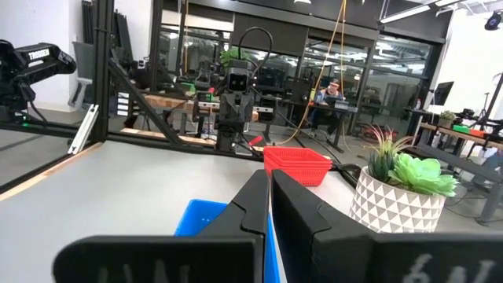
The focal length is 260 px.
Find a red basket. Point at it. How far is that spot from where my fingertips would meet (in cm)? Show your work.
Where the fingertips would meet: pixel (274, 184), depth ≈ 10.9 cm
Red basket: pixel (302, 163), depth ≈ 61.2 cm
Forward = object depth - fingertip depth = 61.2 - 10.9 = 50.3 cm
Right of the fingertips ≈ 11.6 cm
Down from the fingertips ≈ 3.7 cm
Total distance = sqrt(forward^2 + right^2 + down^2) = sqrt(50.3^2 + 11.6^2 + 3.7^2) = 51.8 cm
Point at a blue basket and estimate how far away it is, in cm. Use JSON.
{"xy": [203, 211], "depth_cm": 35.7}
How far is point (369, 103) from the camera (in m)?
4.652
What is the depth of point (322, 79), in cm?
453.0
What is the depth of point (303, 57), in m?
4.442
